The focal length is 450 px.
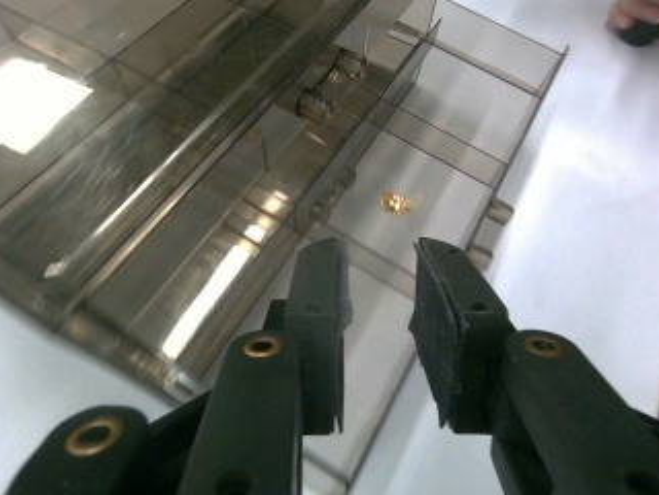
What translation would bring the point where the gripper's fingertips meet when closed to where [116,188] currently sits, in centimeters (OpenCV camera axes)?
(-6.7, -2.3, 0.3)

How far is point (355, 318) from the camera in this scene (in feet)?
0.682

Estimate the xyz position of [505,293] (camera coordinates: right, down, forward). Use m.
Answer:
(0.087, 0.023, 0.219)

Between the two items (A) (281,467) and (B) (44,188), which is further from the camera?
(B) (44,188)

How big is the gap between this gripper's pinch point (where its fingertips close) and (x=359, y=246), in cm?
11.2

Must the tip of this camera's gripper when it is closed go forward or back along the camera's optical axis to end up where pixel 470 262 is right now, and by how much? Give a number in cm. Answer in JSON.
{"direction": "back", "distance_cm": 2.0}

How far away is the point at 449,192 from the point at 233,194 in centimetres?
13.8

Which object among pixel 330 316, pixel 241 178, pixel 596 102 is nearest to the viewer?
pixel 330 316

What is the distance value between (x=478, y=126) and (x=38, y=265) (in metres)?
0.241

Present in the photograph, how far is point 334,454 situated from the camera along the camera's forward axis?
0.181 metres

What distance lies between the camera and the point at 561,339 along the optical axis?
71mm

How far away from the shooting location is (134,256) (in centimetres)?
11.6

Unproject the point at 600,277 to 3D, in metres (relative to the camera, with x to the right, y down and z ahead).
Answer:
(0.140, 0.015, 0.227)

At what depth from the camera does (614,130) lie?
0.907ft

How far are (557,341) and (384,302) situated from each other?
143 mm

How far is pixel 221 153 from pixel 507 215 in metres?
0.120

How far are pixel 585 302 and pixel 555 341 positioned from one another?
17.6 centimetres

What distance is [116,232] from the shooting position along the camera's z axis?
0.111 m

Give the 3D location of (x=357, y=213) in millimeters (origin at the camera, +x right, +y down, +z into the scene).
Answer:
(15, -18, 234)

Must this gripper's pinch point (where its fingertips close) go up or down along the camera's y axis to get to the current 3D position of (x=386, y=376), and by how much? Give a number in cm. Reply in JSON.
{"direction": "down", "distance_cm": 4.9}

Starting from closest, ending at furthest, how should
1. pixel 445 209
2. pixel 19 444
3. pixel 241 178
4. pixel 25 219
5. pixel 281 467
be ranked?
pixel 281 467, pixel 25 219, pixel 241 178, pixel 19 444, pixel 445 209

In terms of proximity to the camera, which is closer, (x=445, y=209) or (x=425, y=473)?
(x=425, y=473)

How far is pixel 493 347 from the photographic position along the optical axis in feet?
0.244

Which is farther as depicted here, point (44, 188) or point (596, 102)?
point (596, 102)

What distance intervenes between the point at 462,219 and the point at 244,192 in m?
0.130

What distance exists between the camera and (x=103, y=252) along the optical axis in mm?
108

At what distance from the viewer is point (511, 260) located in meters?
0.228
